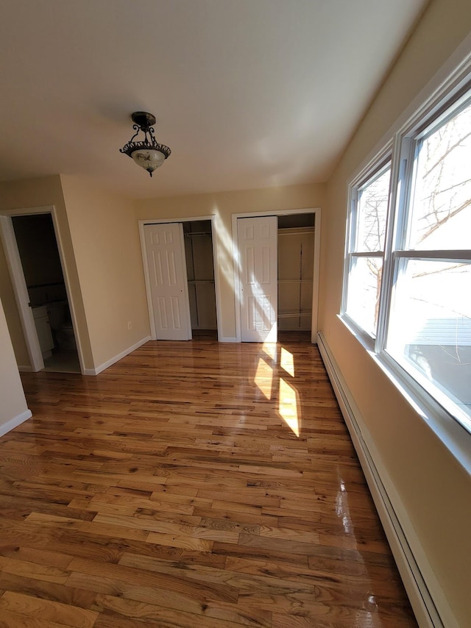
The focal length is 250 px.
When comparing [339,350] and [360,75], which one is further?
[339,350]

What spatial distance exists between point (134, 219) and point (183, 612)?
181 inches

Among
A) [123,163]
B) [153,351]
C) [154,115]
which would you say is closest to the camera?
[154,115]

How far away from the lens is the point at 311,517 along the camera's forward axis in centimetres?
138

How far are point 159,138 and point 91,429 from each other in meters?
2.67

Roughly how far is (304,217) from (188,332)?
300 cm

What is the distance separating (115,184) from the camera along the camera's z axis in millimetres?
3408

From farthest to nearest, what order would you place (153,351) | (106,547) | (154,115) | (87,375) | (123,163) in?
(153,351) > (87,375) > (123,163) > (154,115) > (106,547)

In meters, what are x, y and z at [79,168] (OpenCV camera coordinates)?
(-1.73, -1.62, 2.75)

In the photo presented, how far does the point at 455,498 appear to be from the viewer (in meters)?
0.86

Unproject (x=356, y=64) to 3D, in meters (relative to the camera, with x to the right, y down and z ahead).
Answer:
(0.71, -1.46, 1.45)

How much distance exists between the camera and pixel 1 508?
153 centimetres

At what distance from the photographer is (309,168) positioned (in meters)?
3.07

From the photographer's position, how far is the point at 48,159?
249 centimetres

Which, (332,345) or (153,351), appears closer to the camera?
(332,345)

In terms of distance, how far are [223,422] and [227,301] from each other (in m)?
2.41

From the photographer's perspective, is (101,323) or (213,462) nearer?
(213,462)

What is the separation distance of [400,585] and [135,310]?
4.24 m

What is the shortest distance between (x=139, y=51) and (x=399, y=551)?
8.95 feet

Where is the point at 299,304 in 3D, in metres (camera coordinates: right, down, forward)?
(1.25, -0.18, 4.87)

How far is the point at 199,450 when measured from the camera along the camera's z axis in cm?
193

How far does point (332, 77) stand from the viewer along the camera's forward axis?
5.07ft

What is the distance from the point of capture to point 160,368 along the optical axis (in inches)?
137
